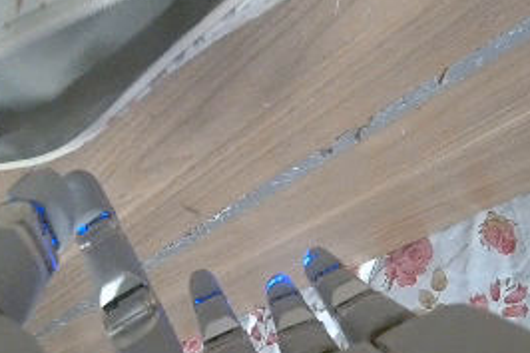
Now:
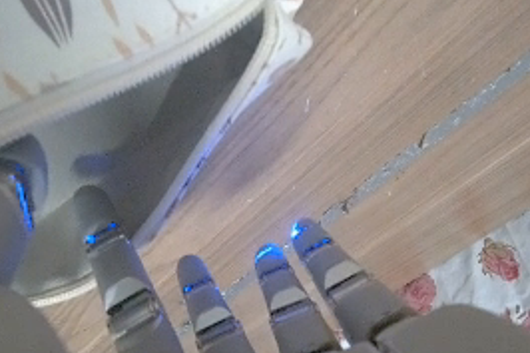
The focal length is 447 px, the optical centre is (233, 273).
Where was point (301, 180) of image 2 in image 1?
[320, 93]
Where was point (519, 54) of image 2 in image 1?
out of view
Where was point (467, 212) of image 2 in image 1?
[474, 175]
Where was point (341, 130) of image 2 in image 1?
[366, 44]
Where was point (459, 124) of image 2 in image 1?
[481, 66]
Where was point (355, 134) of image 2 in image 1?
[379, 52]
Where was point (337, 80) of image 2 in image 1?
out of view
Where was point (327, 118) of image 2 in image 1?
[354, 26]
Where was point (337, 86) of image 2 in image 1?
out of view
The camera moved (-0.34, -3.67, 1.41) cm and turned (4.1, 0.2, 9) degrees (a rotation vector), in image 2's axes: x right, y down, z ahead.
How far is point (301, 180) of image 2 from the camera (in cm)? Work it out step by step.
Match in image 1: (320, 93)
Lens distortion: small, but non-square pixels can throw off triangulation
Depth ≈ 25.7 cm
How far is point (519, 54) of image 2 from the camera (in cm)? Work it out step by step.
Match in image 1: out of view, so can't triangulate
Depth ≈ 23.2 cm
